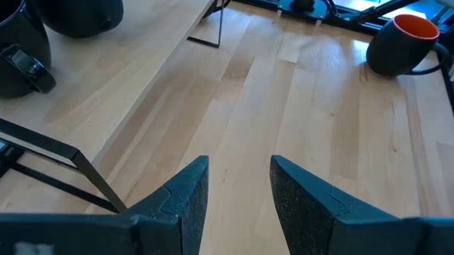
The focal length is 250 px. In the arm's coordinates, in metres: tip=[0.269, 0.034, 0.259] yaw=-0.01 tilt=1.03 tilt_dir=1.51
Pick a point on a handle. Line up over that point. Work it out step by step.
Handle: pixel (31, 69)
Where the gripper would land: below the image
Error right in the image ≈ -0.177 m
Error up in the image ≈ 0.125 m
Image right, in the arm's axes = (cos(yaw), sin(yaw)) = (cos(-0.01), sin(-0.01)) = (1.000, -0.010)
Image up, in the arm's axes = (-sin(yaw), cos(yaw)) = (0.010, 1.000)
Move = error right × image right + error up × image up = -0.177 × (1.000, -0.010) + 0.125 × (0.010, 1.000) = (-0.176, 0.127) m
New position = tip + move = (0.269, 0.034) + (-0.176, 0.127) = (0.093, 0.161) m
Distance to move = √((-0.176)² + 0.127²) = 0.217 m
Already lined up (within 0.02 m)? 0.217 ≥ 0.02, so no
